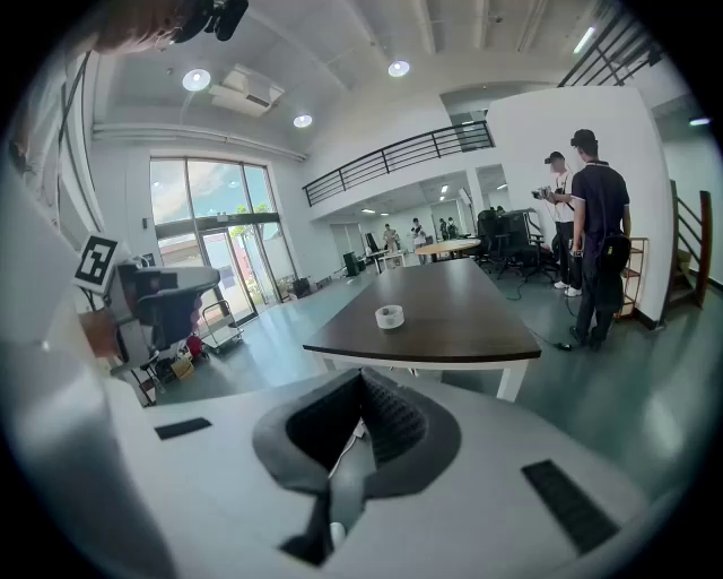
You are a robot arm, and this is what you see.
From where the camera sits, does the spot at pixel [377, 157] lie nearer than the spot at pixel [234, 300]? No.
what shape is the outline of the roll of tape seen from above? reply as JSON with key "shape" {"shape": "round"}
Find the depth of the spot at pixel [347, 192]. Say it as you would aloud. Seventeen feet.
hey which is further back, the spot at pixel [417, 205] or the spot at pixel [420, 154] The spot at pixel [417, 205].
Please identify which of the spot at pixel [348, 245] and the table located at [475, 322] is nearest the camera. The table located at [475, 322].
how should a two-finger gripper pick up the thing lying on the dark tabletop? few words Pinch its outer sides gently
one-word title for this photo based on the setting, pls Workspace
